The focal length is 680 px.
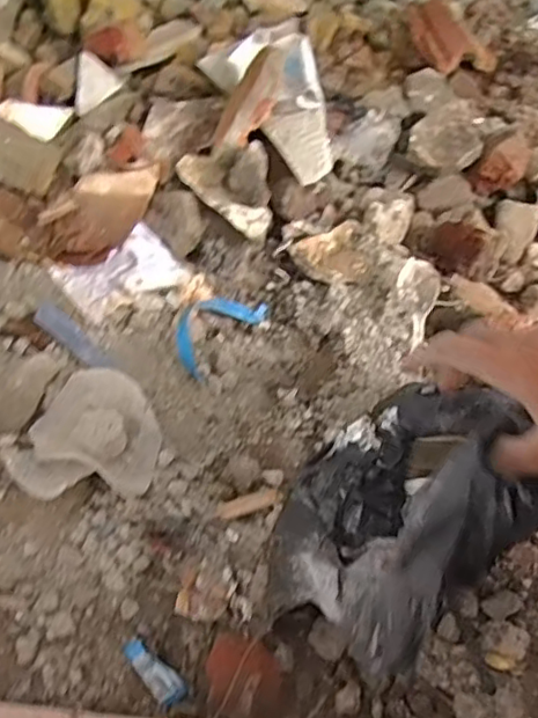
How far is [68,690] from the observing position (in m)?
0.442

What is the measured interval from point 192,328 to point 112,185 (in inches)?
6.26

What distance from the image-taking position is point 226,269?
68.0 centimetres

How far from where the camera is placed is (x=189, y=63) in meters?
0.777

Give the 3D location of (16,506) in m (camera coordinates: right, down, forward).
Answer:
(-0.189, 0.110, 0.498)

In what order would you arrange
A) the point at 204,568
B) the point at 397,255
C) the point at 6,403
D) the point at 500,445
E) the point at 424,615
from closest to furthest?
the point at 424,615 < the point at 500,445 < the point at 204,568 < the point at 6,403 < the point at 397,255

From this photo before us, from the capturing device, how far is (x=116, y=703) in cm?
43.2

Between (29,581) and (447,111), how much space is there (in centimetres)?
57.4

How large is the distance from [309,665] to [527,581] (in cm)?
17.3

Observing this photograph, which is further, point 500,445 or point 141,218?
point 141,218

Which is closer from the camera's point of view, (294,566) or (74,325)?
(294,566)

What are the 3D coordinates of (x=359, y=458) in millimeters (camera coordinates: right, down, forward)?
(72, 79, 543)

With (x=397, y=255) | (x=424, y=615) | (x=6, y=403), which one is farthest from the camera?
(x=397, y=255)

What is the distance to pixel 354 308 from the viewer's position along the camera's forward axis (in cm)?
62.8

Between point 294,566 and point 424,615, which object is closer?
point 424,615

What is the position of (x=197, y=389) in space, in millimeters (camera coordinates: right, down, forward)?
(-62, 27, 588)

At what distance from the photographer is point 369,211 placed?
0.669 m

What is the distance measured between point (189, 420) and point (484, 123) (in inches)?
17.54

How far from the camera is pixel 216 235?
0.672 meters

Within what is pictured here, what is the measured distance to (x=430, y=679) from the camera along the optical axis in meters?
0.461

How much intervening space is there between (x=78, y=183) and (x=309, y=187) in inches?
8.59

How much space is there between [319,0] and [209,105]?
22.3 centimetres

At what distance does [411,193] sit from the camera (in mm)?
695
